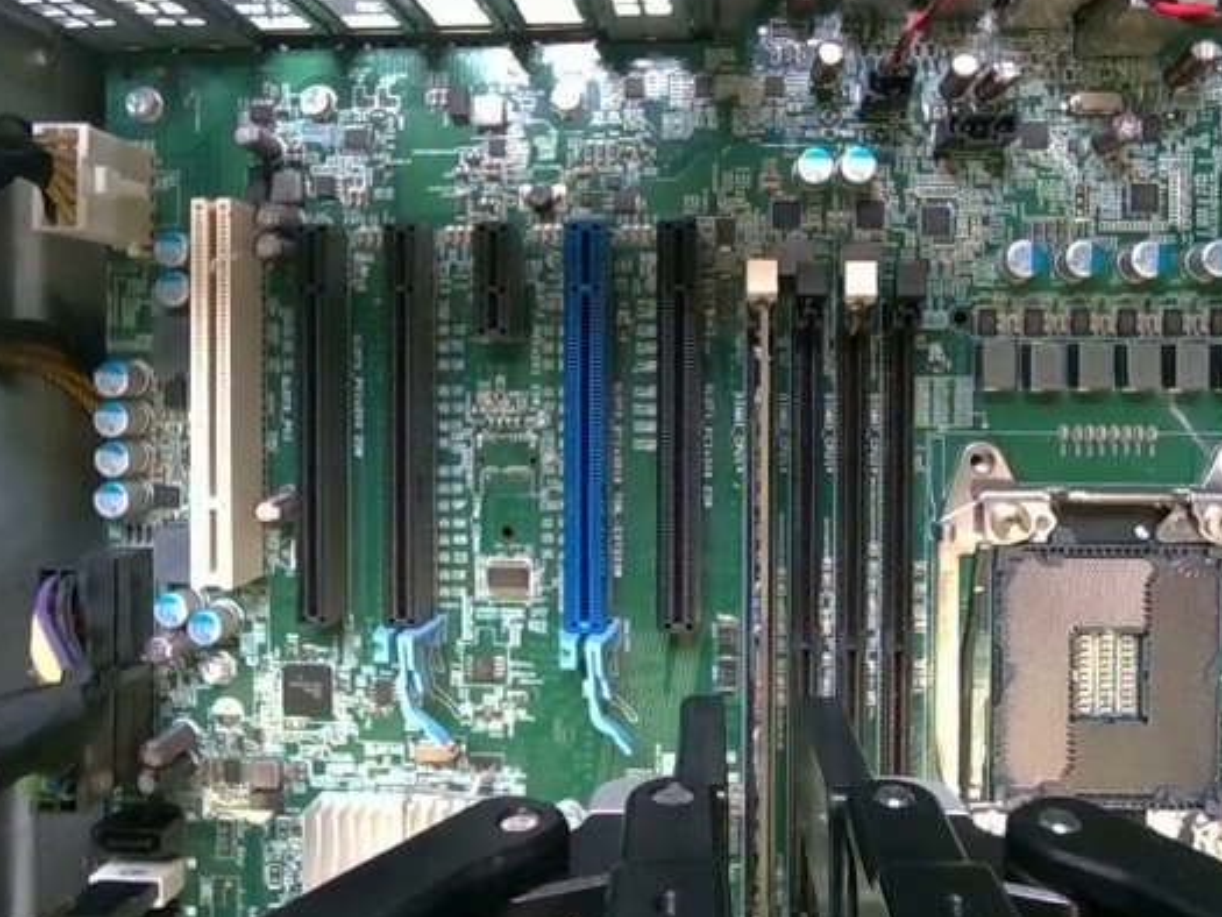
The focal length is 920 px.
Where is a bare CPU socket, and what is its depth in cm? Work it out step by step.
Location: (1106, 664)
Edge pixels: (996, 674), (1219, 677)
Apparent size = √((1219 − 996)² + (677 − 674)²) = 223 px
Physical size ≈ 4.9 cm
Distance from the camera = focal length × physical size / apparent size = 920 × 4.9 / 223 = 20.2 cm
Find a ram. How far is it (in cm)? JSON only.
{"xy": [762, 515], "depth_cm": 20.5}
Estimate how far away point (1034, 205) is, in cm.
20.4
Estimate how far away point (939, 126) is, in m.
0.20
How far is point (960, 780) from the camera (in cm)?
20.4
